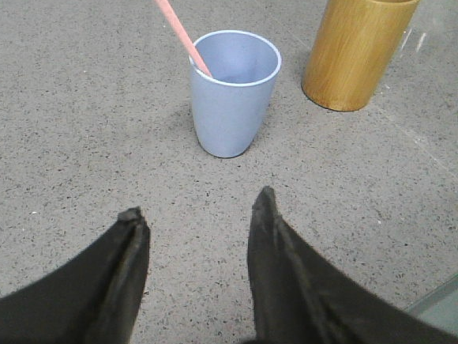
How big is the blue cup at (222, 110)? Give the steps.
True size: about 11.9 cm
Edges: (212, 154), (243, 31)
Apparent size = sqrt((243 - 212)^2 + (154 - 31)^2) = 127 px
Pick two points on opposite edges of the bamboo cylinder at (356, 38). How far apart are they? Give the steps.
True size: about 7.6 cm
Edges: (320, 27), (393, 51)
Apparent size = sqrt((393 - 320)^2 + (51 - 27)^2) = 77 px
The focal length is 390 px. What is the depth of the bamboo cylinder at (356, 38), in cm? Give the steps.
Distance = focal length * true size / apparent size = 390 * 7.6 / 77 = 38.5 cm
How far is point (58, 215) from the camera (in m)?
0.339
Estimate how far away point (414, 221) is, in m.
0.353
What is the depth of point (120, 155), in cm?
38.8
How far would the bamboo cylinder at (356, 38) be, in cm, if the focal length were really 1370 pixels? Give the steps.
Distance = focal length * true size / apparent size = 1370 * 7.6 / 77 = 135.2 cm
